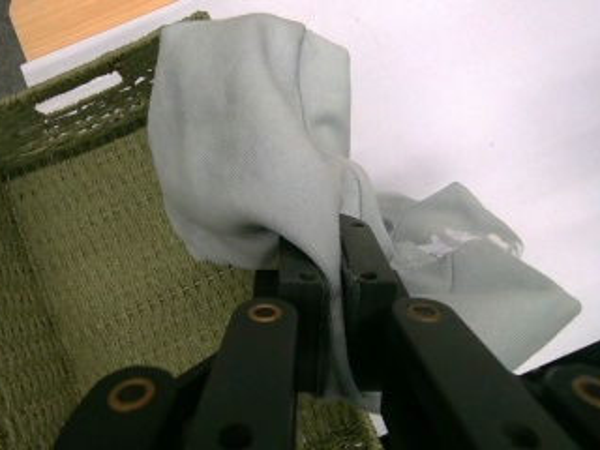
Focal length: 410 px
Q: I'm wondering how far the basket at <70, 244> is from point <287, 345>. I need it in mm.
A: 403 mm
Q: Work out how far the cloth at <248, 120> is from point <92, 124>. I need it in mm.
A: 339 mm
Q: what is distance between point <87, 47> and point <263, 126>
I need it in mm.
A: 425 mm
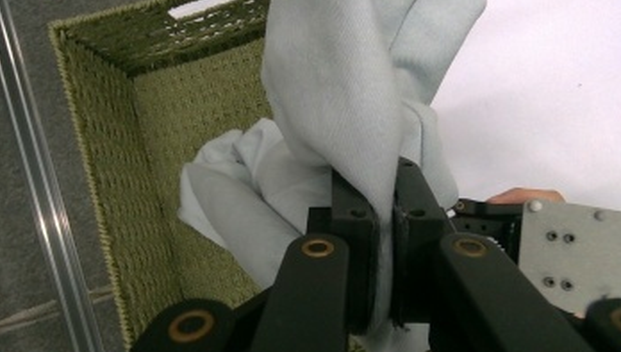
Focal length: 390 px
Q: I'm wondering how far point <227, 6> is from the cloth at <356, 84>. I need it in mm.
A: 332 mm
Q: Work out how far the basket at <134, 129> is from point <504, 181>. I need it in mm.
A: 404 mm
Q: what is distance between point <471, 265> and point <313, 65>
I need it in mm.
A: 60 mm
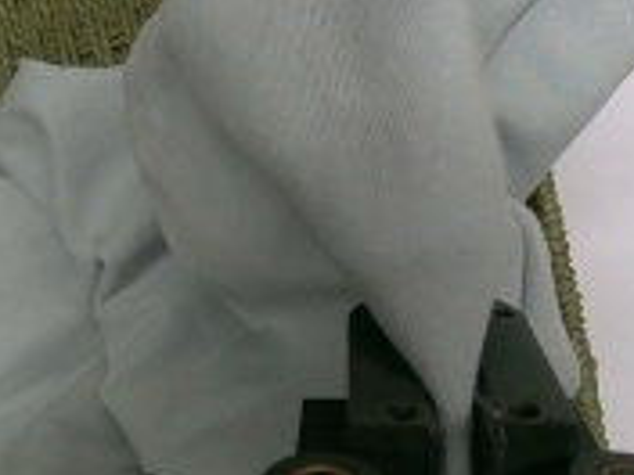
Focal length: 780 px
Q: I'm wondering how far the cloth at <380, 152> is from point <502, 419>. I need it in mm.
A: 35 mm
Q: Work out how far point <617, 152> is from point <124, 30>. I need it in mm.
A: 197 mm
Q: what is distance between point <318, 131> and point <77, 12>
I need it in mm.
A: 237 mm
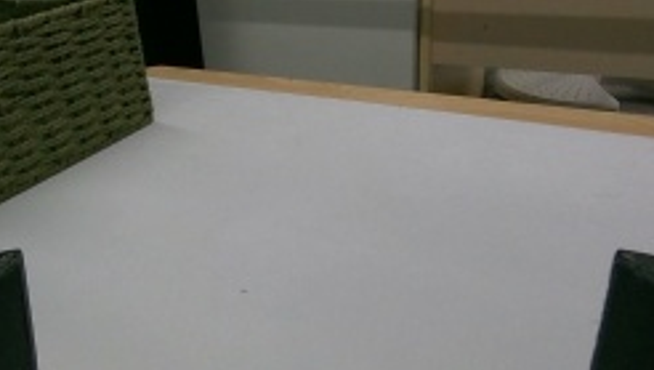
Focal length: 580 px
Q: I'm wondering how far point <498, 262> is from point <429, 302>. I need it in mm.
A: 51 mm
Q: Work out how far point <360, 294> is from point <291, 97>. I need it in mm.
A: 315 mm
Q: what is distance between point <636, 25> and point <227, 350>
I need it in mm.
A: 1402 mm
